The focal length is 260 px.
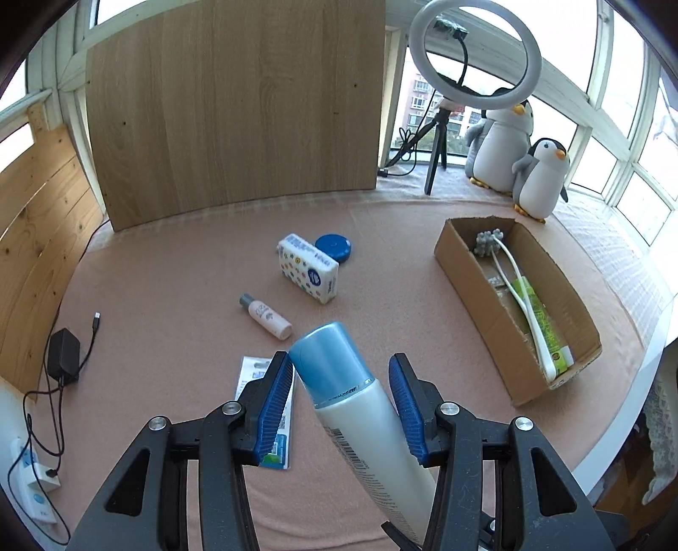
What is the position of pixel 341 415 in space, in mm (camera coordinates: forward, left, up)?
(88, 0, -46)

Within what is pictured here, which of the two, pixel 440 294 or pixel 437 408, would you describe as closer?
pixel 437 408

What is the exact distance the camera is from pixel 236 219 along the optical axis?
39.1 cm

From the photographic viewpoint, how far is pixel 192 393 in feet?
0.712

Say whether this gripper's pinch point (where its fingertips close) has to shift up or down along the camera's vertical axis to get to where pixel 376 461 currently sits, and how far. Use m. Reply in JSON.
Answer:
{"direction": "down", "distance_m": 0.030}

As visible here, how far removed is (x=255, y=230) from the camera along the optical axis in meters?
0.376

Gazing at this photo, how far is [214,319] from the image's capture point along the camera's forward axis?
273mm

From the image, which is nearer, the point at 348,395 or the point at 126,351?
the point at 348,395

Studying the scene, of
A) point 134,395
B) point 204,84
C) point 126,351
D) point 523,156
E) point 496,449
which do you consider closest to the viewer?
point 496,449

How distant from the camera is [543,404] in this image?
0.222m

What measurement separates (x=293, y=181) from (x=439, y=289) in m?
0.304

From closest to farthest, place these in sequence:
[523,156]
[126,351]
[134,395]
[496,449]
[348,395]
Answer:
[496,449], [348,395], [134,395], [126,351], [523,156]

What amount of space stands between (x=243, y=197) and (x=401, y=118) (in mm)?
384

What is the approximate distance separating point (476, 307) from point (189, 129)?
49.8cm

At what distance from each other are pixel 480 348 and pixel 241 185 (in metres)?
0.441

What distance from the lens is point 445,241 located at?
0.329 metres

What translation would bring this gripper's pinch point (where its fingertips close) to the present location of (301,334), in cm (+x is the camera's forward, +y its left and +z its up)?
(14.1, 4.1, -1.3)

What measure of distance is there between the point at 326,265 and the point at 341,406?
191 mm

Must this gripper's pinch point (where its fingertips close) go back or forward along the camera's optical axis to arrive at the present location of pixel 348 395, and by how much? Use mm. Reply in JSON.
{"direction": "back", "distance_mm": 40}

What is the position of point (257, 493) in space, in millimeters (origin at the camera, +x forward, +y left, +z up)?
(166, 72, -176)

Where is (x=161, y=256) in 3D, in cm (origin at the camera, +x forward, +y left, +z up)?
(33.1, 27.6, 5.0)

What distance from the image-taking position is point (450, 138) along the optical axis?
570mm

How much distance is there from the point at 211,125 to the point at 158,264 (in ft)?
0.777

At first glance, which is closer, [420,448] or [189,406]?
[420,448]

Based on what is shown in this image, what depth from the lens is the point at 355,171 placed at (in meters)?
0.445

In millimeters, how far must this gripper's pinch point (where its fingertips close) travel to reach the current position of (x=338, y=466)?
134

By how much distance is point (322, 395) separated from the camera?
0.094m
